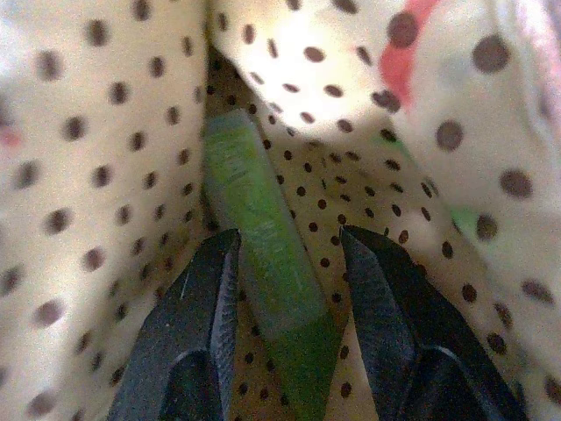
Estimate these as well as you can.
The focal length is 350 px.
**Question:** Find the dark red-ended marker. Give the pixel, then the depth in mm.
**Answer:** no dark red-ended marker in view

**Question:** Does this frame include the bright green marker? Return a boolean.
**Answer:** true

